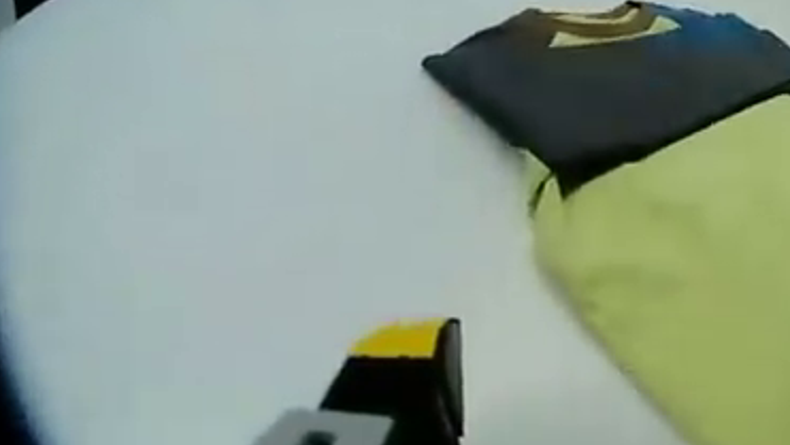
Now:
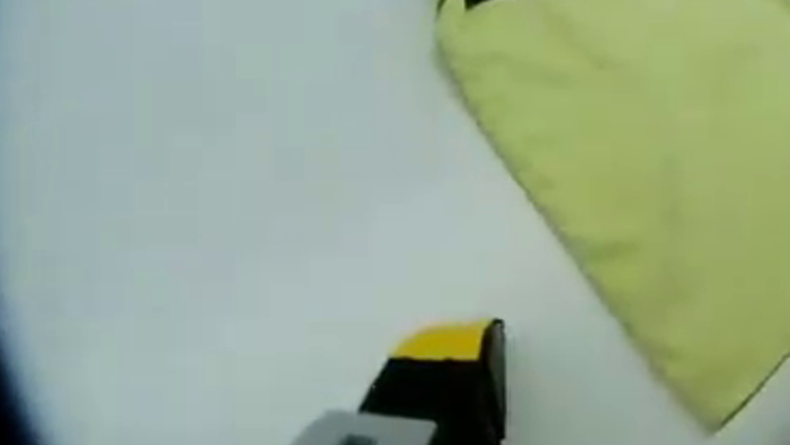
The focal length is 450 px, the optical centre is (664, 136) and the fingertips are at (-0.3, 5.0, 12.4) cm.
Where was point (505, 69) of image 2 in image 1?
[619, 284]
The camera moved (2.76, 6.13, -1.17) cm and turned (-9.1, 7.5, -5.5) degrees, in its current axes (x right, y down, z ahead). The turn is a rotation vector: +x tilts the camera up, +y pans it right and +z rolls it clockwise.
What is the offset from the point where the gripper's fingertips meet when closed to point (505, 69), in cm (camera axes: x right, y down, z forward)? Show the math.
In image 1: (619, 284)
Lens distortion: small
Without the rotation = (619, 284) rotated by (9.1, -7.5, 5.5) degrees = (551, 203)
Disparity in y = 203 - 69 = 134 px
Pixels from centre = 203 - 136 = 67 px
Depth = (focal length · move down - pixels from centre · move ahead) / disparity = (450 · 6.13 - 67 · (-1.17)) / 134 = (2758.5 - (-78.39)) / 134 = 2836.89 / 134 = 21.2 cm
Right of the camera ≈ -7.9 cm
Down from the camera ≈ -3.3 cm
Offset = (right, down, depth) - fingertips = (-7.9, -3.3, 21.2) - (-0.3, 5.0, 12.4) = (-7.6, -8.3, 8.8) cm
Would closing now pinch that exact spot? no
